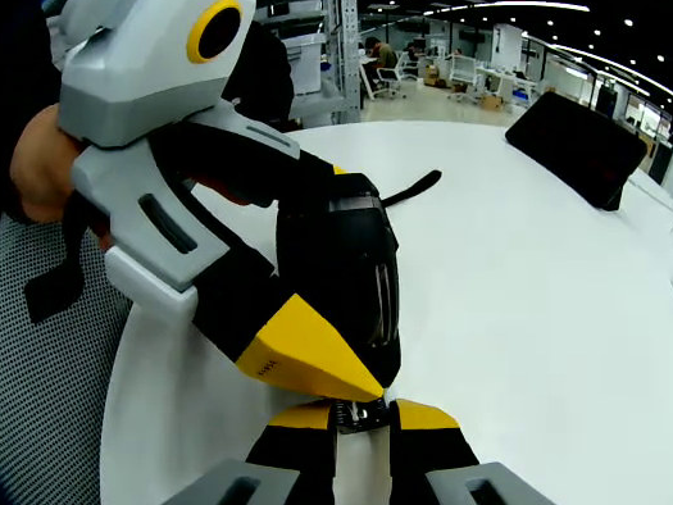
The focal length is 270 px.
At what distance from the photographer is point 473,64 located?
2.914 metres

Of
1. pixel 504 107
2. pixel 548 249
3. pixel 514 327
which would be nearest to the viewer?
pixel 514 327

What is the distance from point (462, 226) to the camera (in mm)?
209

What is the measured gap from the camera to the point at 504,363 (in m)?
0.123

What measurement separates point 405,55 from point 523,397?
16.903 feet

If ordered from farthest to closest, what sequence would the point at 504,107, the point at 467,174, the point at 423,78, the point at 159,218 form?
the point at 423,78
the point at 504,107
the point at 467,174
the point at 159,218

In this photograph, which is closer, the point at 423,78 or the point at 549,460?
the point at 549,460

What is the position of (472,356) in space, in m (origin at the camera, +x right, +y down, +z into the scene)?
(0.075, 0.058, 0.130)

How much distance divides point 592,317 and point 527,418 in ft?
0.334

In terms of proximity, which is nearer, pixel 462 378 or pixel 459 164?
pixel 462 378

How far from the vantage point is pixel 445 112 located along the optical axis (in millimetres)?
2742

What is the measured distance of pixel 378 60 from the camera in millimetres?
3338

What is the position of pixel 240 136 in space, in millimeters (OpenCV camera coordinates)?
(-49, -58, 122)

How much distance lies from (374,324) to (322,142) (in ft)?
1.118

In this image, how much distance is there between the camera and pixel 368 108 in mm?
3006

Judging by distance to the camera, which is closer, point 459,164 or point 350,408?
point 350,408

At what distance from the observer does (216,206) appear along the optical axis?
285 millimetres

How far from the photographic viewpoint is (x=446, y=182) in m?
0.260

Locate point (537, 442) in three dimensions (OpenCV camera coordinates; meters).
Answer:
(0.102, 0.099, 0.085)

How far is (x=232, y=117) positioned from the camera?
0.128 metres

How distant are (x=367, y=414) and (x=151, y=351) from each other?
153 millimetres

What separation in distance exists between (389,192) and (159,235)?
21.7 centimetres

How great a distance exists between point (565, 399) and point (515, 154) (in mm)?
346
